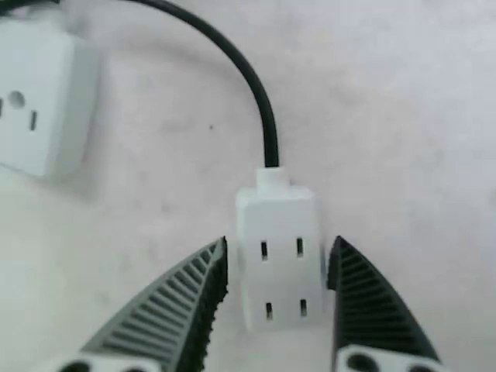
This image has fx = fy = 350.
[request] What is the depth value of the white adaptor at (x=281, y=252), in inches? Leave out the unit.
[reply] 4.6
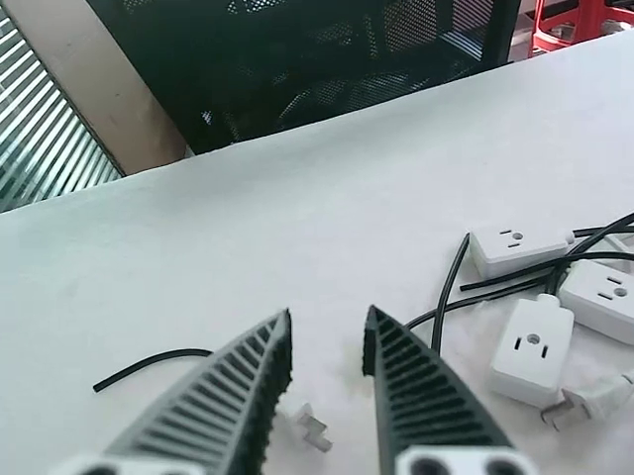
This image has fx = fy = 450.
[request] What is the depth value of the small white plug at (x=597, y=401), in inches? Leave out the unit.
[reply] 7.5
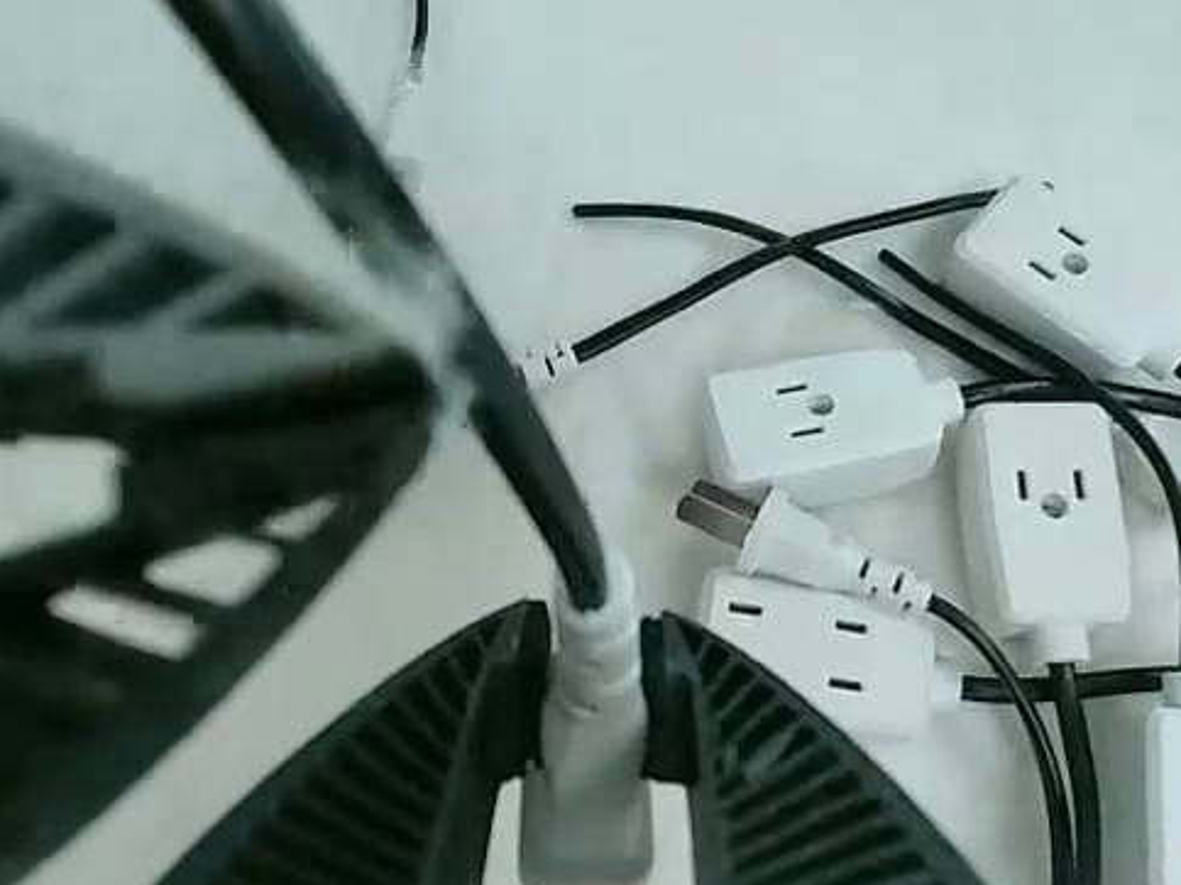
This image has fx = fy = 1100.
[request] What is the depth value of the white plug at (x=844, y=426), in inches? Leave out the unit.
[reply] 9.5
